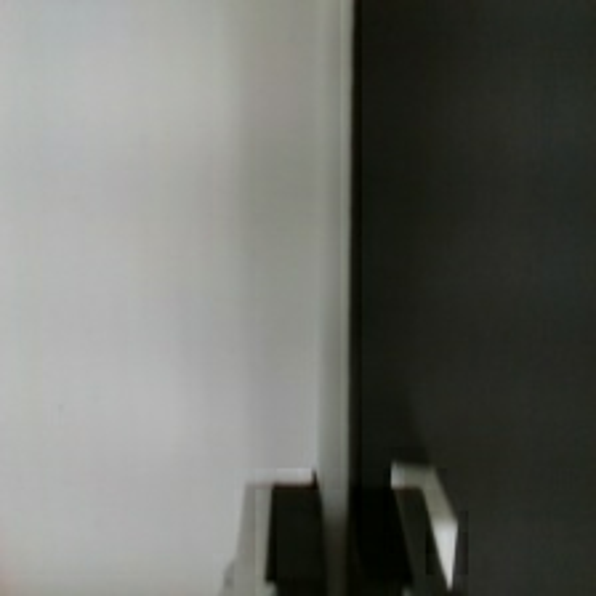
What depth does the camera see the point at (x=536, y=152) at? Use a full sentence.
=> Looking through the camera, the point at (x=536, y=152) is about 19 cm away.
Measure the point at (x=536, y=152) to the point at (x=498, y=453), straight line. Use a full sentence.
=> The real-world distance between the point at (x=536, y=152) and the point at (x=498, y=453) is approximately 8 cm.
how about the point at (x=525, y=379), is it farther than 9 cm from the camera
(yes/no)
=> Yes.
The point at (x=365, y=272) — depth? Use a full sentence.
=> In this image, the depth of the point at (x=365, y=272) is roughly 19 cm.
